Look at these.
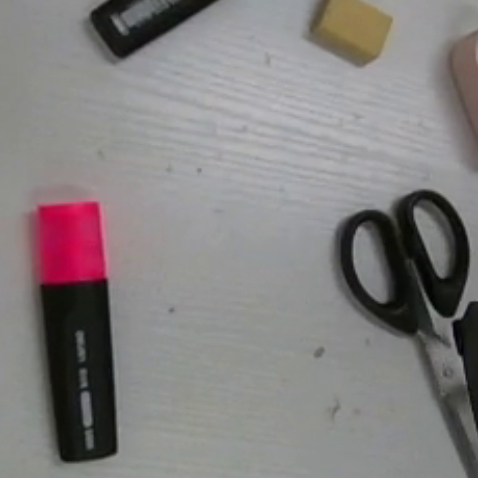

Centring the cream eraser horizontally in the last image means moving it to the left.
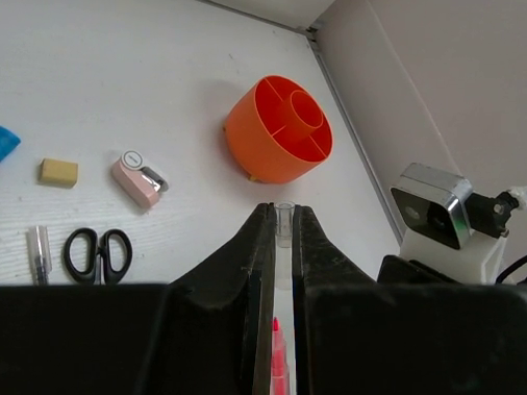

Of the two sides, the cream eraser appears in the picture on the left.
